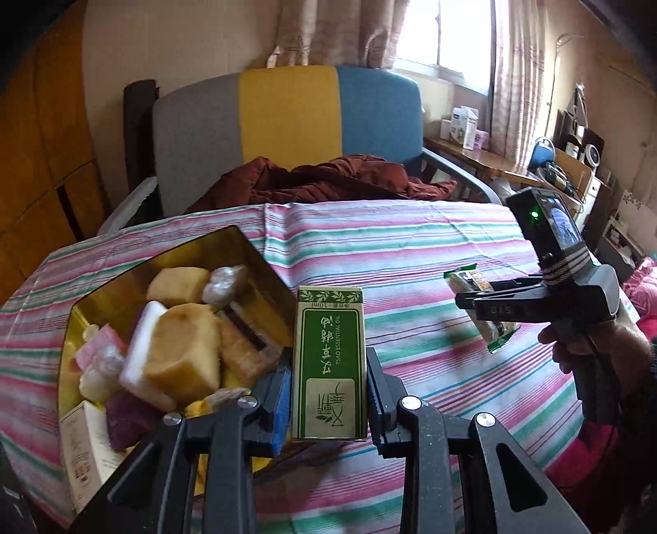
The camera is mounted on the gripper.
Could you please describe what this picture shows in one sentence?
A black gripper holds a green and cream box over a table with a striped cloth, beside a gold-coloured container of soap-like blocks and small packages, while a hand at the right holds a black device with a small screen, in a room with a sofa and a curtained window.
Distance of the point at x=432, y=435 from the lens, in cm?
5.8
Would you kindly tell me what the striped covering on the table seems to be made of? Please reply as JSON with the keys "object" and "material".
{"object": "striped table covering", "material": "fabric"}
